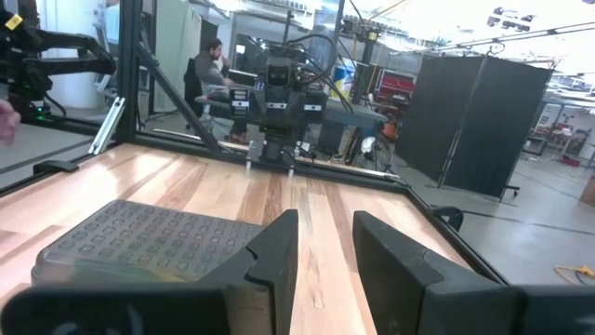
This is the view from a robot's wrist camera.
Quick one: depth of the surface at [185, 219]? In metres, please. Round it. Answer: The surface at [185, 219] sits 0.35 m from the camera.
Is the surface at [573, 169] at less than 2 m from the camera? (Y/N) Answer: N
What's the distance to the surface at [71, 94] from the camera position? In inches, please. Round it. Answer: Along the camera's viewing axis, the surface at [71, 94] is 138 in out.
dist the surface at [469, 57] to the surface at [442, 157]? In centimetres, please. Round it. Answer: Going straight from the surface at [469, 57] to the surface at [442, 157] covers 126 cm.
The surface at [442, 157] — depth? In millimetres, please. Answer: The camera is separated from the surface at [442, 157] by 3899 mm.
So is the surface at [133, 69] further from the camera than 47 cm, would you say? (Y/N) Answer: Y
